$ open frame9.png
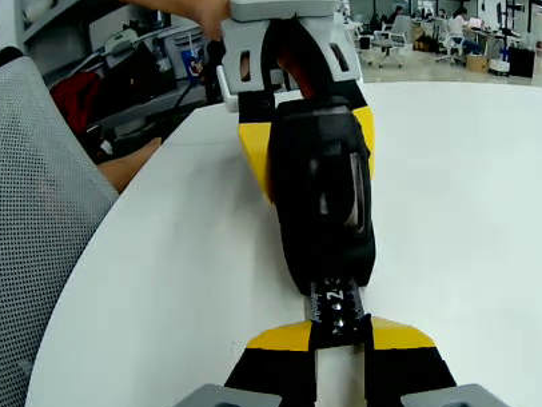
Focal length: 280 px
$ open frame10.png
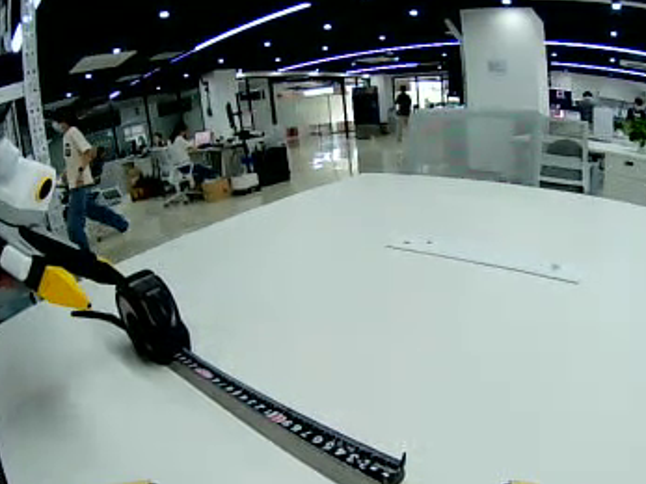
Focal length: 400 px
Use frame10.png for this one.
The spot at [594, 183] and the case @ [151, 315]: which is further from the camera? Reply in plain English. As for the spot at [594, 183] and the case @ [151, 315], the farther away is the spot at [594, 183].
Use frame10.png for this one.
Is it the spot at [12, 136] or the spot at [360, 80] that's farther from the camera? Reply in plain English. Checking the spot at [12, 136] against the spot at [360, 80], the farther from the camera turns out to be the spot at [360, 80].
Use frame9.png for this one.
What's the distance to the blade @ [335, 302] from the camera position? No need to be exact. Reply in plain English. Judging by eye, the blade @ [335, 302] is 121 millimeters from the camera.
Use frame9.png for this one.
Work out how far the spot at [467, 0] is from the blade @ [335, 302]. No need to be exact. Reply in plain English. The distance from the spot at [467, 0] to the blade @ [335, 302] is 6700 millimeters.
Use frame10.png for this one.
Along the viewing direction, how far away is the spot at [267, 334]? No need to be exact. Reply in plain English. Looking through the camera, the spot at [267, 334] is about 400 millimeters away.
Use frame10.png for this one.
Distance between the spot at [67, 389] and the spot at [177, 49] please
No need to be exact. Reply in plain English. Measured in 3D, the distance from the spot at [67, 389] to the spot at [177, 49] is 6223 millimeters.
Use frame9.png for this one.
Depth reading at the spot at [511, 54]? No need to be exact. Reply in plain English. The z-distance from the camera to the spot at [511, 54] is 2687 millimeters.
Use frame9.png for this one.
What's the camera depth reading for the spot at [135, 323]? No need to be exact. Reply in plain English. The camera is separated from the spot at [135, 323] by 149 millimeters.
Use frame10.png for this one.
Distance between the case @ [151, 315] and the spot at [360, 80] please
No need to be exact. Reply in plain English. The vector from the case @ [151, 315] to the spot at [360, 80] has a length of 6066 millimeters.
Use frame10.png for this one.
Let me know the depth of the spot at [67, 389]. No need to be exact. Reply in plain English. The spot at [67, 389] appears at a camera distance of 328 millimeters.
